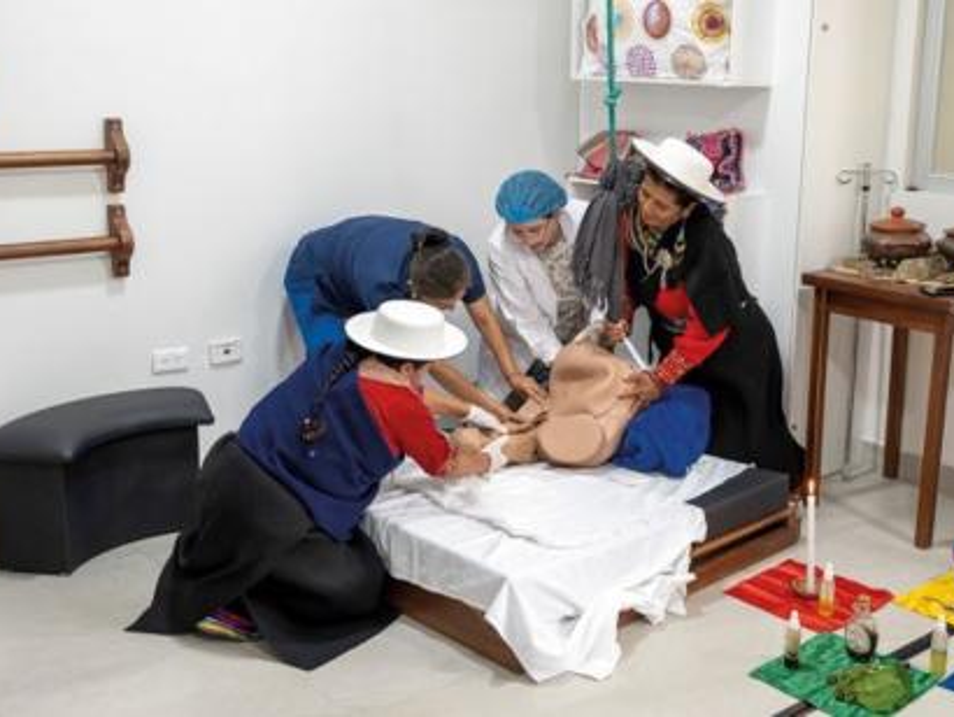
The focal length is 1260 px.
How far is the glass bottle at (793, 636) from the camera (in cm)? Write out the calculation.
Edges: (795, 610), (790, 668)
True size: about 14.0 cm
Size in pixels = sqrt((795 - 790)^2 + (668 - 610)^2) = 58 px
Distance from the camera = focal length * true size / size in pixels = 1260 * 14.0 / 58 = 304.1 cm
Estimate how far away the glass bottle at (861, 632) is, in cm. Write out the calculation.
Edges: (857, 599), (870, 659)
True size: about 14.9 cm
Size in pixels = sqrt((870 - 857)^2 + (659 - 599)^2) = 61 px
Distance from the camera = focal length * true size / size in pixels = 1260 * 14.9 / 61 = 307.8 cm
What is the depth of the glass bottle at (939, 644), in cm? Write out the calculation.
Edges: (940, 616), (936, 678)
True size: about 14.6 cm
Size in pixels = sqrt((940 - 936)^2 + (678 - 616)^2) = 62 px
Distance from the camera = focal length * true size / size in pixels = 1260 * 14.6 / 62 = 296.7 cm
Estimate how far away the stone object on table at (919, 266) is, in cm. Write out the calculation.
Edges: (894, 274), (945, 265)
True size: about 15.9 cm
Size in pixels = sqrt((945 - 894)^2 + (274 - 265)^2) = 52 px
Distance from the camera = focal length * true size / size in pixels = 1260 * 15.9 / 52 = 385.3 cm
